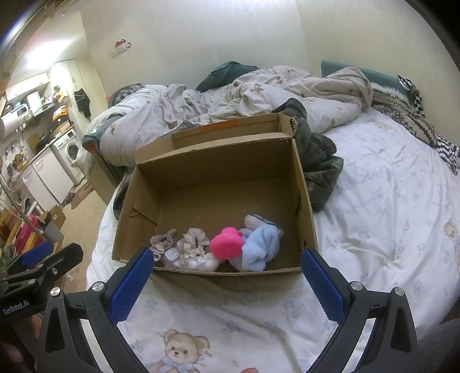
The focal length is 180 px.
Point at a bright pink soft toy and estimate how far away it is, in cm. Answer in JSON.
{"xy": [226, 242], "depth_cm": 23.6}
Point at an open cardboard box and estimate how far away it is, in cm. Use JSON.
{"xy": [218, 163], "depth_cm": 30.2}
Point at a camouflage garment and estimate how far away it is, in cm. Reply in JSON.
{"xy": [319, 161], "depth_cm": 31.1}
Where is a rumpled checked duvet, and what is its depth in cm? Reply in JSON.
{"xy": [259, 92], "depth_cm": 48.5}
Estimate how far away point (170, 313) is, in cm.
22.6
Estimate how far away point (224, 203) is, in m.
0.335
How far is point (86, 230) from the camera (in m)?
1.185
